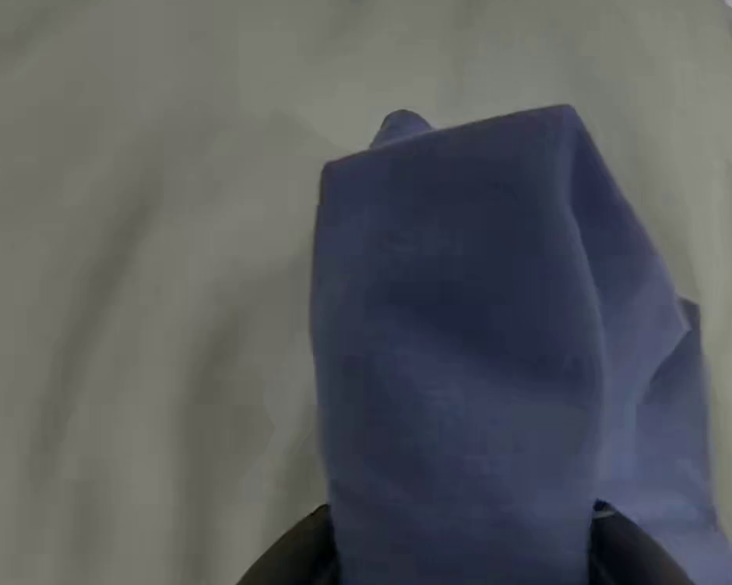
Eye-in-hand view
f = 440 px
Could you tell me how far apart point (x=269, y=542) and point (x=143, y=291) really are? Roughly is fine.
8 centimetres.
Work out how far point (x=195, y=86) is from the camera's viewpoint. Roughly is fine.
15 centimetres.
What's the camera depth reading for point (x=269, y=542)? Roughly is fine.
12 centimetres.
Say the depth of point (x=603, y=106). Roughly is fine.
24 centimetres.
